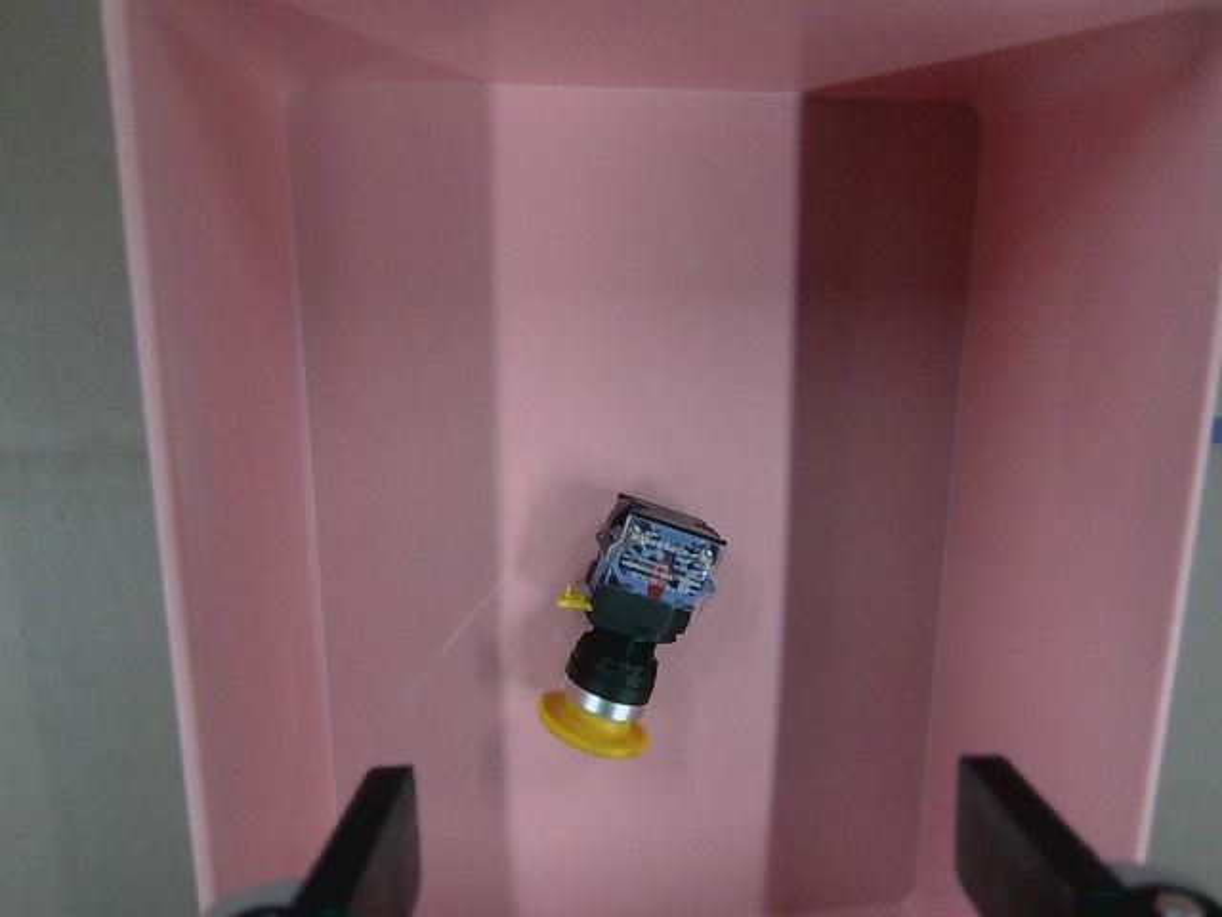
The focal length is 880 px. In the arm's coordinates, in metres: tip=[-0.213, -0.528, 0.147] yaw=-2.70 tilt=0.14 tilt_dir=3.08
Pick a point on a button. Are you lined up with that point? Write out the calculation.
Button: pixel (634, 619)
Spot straight below the gripper: (609, 589)
Gap right in the image ~ 0.008 m
Gap up in the image ~ -0.011 m
Image right, in the arm's axes = (cos(yaw), sin(yaw)) = (cos(-2.70), sin(-2.70)) = (-0.904, -0.427)
Image up, in the arm's axes = (-sin(yaw), cos(yaw)) = (0.427, -0.904)
Move = gap right * image right + gap up * image up = 0.008 * (-0.904, -0.427) + (-0.011) * (0.427, -0.904) = (-0.012, 0.007) m
Target = tip + move = (-0.213, -0.528) + (-0.012, 0.007) = (-0.225, -0.521) m
Distance to move = sqrt((-0.012)**2 + 0.007**2) = 0.014 m
Lined up (within 0.02 m)? 0.014 < 0.02, so yes
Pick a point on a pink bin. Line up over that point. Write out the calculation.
Pink bin: pixel (231, 480)
Spot straight below the gripper: (609, 589)
Gap right in the image ~ -0.098 m
Gap up in the image ~ 0.044 m
Image right, in the arm's axes = (cos(yaw), sin(yaw)) = (cos(-2.70), sin(-2.70)) = (-0.904, -0.427)
Image up, in the arm's axes = (-sin(yaw), cos(yaw)) = (0.427, -0.904)
Move = gap right * image right + gap up * image up = -0.098 * (-0.904, -0.427) + 0.044 * (0.427, -0.904) = (0.107, 0.002) m
Target = tip + move = (-0.213, -0.528) + (0.107, 0.002) = (-0.106, -0.526) m
Distance to move = sqrt(0.107**2 + 0.002**2) = 0.107 m
Lined up before moving (within 0.02 m)? 0.107 >= 0.02, so no
